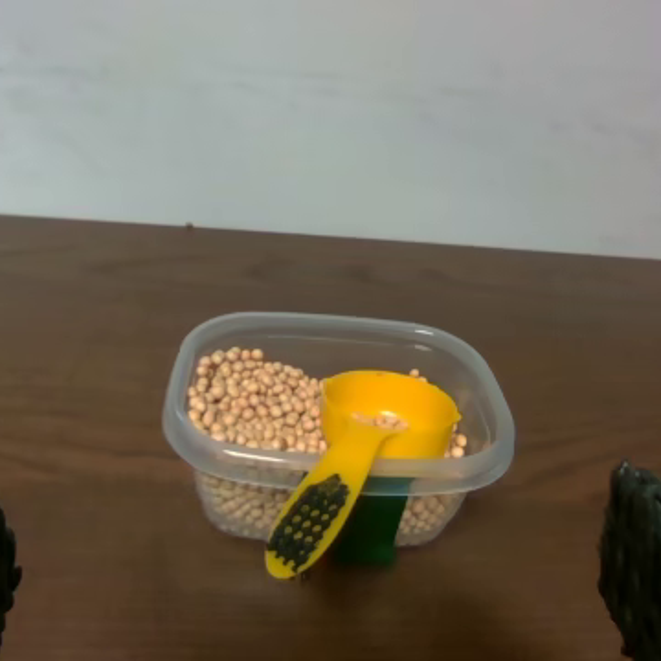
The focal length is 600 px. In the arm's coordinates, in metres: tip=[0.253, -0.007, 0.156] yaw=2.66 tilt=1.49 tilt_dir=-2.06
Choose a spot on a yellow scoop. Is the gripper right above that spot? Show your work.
Yellow scoop: pixel (390, 414)
Going straight down, the gripper lands: below the picture
Error right in the picture ≈ 0.057 m
Error up in the picture ≈ 0.182 m
Picture right, in the arm's axes = (cos(yaw), sin(yaw)) = (cos(2.66), sin(2.66)) = (-0.886, 0.463)
Picture up, in the arm's axes = (-sin(yaw), cos(yaw)) = (-0.463, -0.886)
Move = error right * picture right + error up * picture up = 0.057 * (-0.886, 0.463) + 0.182 * (-0.463, -0.886) = (-0.135, -0.135) m
Goal = tip + move = (0.253, -0.007) + (-0.135, -0.135) = (0.118, -0.142) m
Distance to move = sqrt((-0.135)^2 + (-0.135)^2) = 0.191 m
Lined up (within 0.02 m)? 0.191 >= 0.02, so no
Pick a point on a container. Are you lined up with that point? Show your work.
Container: pixel (246, 478)
Going straight down, the gripper lands: below the picture
Error right in the picture ≈ -0.012 m
Error up in the picture ≈ 0.112 m
Picture right, in the arm's axes = (cos(yaw), sin(yaw)) = (cos(2.66), sin(2.66)) = (-0.886, 0.463)
Picture up, in the arm's axes = (-sin(yaw), cos(yaw)) = (-0.463, -0.886)
Move = error right * picture right + error up * picture up = -0.012 * (-0.886, 0.463) + 0.112 * (-0.463, -0.886) = (-0.041, -0.105) m
Goal = tip + move = (0.253, -0.007) + (-0.041, -0.105) = (0.212, -0.112) m
Distance to move = sqrt((-0.041)^2 + (-0.105)^2) = 0.113 m
Lined up (within 0.02 m)? 0.113 >= 0.02, so no
